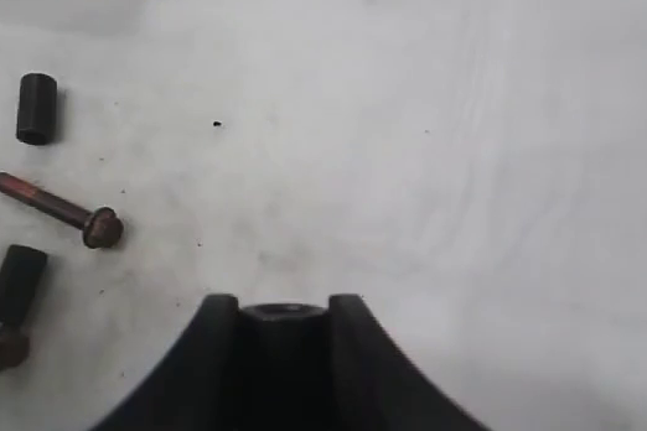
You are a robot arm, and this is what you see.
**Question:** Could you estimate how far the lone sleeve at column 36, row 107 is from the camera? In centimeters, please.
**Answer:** 31.2 centimeters from the camera.

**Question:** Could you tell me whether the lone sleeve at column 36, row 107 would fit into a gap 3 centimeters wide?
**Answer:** Yes

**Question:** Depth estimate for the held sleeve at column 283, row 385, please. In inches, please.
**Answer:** Estimated at 4.0 inches.

